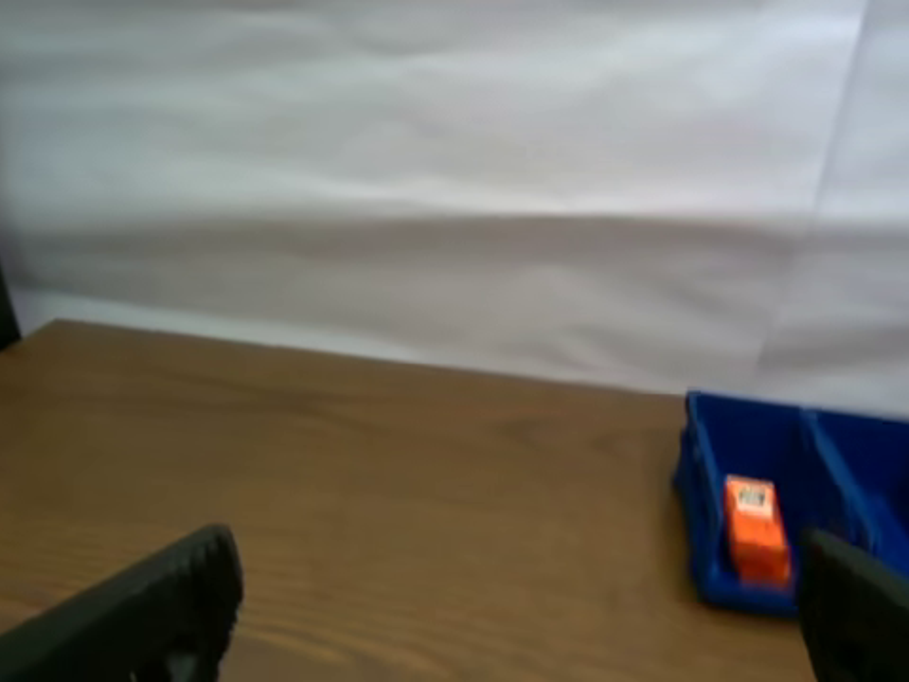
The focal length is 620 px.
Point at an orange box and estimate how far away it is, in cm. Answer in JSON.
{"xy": [760, 556], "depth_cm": 41.7}
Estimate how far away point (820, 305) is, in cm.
59.5
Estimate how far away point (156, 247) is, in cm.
66.7
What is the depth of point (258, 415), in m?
0.582
